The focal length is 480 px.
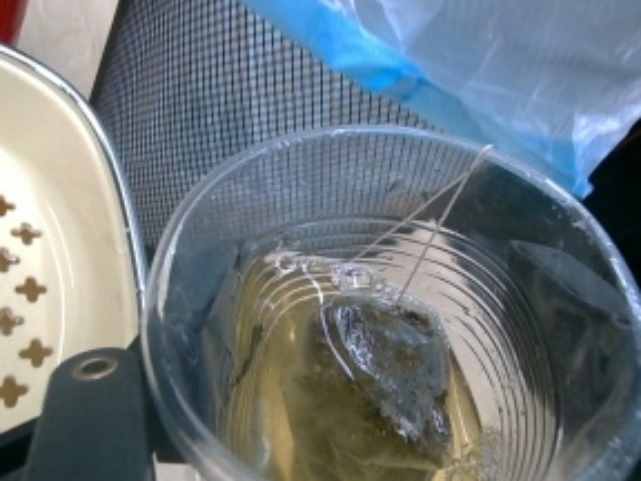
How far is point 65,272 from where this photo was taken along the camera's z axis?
0.140 meters

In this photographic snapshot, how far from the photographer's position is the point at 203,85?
0.675 ft

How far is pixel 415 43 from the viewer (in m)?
0.132

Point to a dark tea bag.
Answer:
(386,377)

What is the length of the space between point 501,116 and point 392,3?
0.054 m

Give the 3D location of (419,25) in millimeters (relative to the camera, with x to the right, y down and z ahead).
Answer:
(27, -58, 130)

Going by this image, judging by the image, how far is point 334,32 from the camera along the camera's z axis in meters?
0.125

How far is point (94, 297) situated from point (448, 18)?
12.3cm

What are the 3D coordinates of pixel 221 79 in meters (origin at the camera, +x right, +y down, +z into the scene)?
(-0.041, -0.067, 0.201)

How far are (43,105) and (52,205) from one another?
0.030 m

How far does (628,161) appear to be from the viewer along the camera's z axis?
180.2 cm

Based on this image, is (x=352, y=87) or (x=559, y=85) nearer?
(x=559, y=85)

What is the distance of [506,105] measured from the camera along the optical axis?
155 millimetres

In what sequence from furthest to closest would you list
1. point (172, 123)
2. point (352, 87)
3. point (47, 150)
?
point (172, 123) > point (352, 87) > point (47, 150)

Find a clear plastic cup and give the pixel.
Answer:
[397, 310]

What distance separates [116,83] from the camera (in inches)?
9.26

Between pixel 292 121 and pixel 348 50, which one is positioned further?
pixel 292 121

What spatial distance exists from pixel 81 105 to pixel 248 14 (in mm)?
73

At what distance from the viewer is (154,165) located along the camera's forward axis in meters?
0.239
